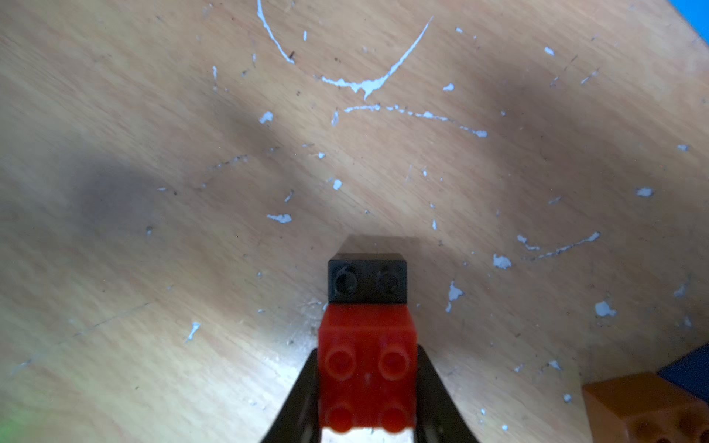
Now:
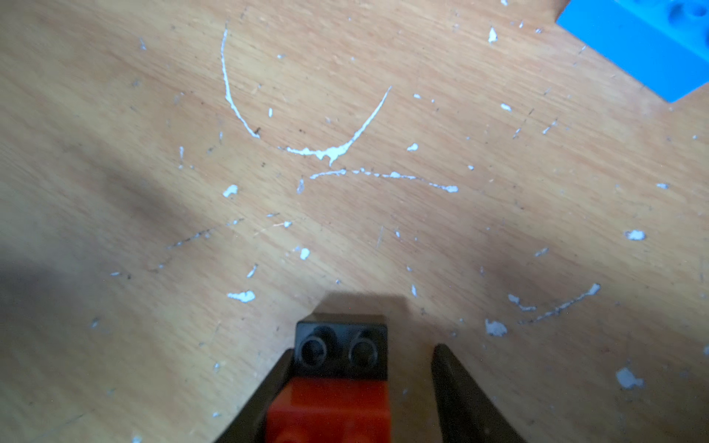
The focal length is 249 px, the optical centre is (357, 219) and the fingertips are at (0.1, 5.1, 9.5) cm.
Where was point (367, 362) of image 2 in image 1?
[391, 290]
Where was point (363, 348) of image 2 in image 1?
[387, 279]
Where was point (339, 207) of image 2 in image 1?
[371, 143]
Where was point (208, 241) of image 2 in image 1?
[247, 165]
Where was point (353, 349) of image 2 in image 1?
[379, 280]
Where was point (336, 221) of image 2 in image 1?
[368, 156]
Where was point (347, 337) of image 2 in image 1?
[373, 271]
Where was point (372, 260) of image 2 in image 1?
[399, 196]
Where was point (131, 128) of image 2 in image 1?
[160, 41]
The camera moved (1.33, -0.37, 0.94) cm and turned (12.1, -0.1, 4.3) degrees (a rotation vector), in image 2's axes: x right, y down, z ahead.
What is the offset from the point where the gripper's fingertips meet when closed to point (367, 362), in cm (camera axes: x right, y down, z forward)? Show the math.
Same point in image 1: (391, 290)
Lens distortion: small
With the camera's turn undone = (391, 290) rotated by (-12.1, 0.1, -4.3) degrees = (402, 348)
Parallax in x = 402 - 367 = 35 px
Pixels from centre = 402 - 357 = 45 px
Depth = (focal length × move right - pixels from centre × move ahead) / parallax = (249 × 1.33 - 45 × 0.94) / 35 = (331.17 - 42.3) / 35 = 288.87 / 35 = 8.3 cm
Right of the camera ≈ 0.3 cm
Down from the camera ≈ 4.5 cm
From the fingertips = (right, down, depth) - fingertips = (0.3, 4.5, 8.3) - (0.1, 5.1, 9.5) = (0.2, -0.6, -1.2) cm
Is that point where the fingertips would close? maybe
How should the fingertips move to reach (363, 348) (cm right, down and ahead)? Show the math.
Same point in image 1: (387, 279)
Lens distortion: small
With the camera's turn undone = (387, 279) rotated by (-12.1, 0.1, -4.3) degrees = (397, 336)
Parallax in x = 397 - 363 = 34 px
Pixels from centre = 397 - 357 = 40 px
Depth = (focal length × move right - pixels from centre × move ahead) / parallax = (249 × 1.33 - 40 × 0.94) / 34 = (331.17 - 37.6) / 34 = 293.57 / 34 = 8.6 cm
Right of the camera ≈ 0.2 cm
Down from the camera ≈ 4.2 cm
From the fingertips = (right, down, depth) - fingertips = (0.2, 4.2, 8.6) - (0.1, 5.1, 9.5) = (0.1, -0.9, -0.9) cm
Is that point where the fingertips would close? maybe
